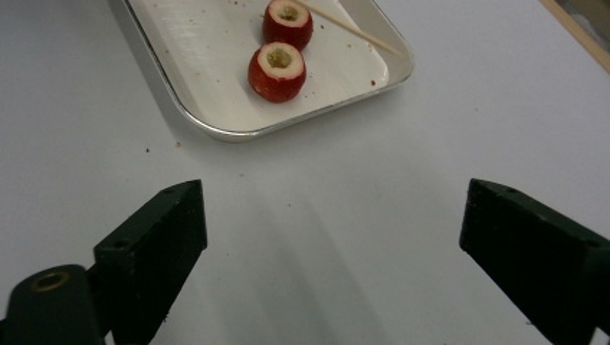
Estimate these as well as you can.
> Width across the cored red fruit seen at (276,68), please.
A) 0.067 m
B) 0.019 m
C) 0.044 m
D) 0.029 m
D
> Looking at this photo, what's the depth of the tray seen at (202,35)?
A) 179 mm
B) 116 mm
A
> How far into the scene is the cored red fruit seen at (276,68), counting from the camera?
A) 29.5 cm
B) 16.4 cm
B
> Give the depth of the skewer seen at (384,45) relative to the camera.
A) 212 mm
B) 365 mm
A
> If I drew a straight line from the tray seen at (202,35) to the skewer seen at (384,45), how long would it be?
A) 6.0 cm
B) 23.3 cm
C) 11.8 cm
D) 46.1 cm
C
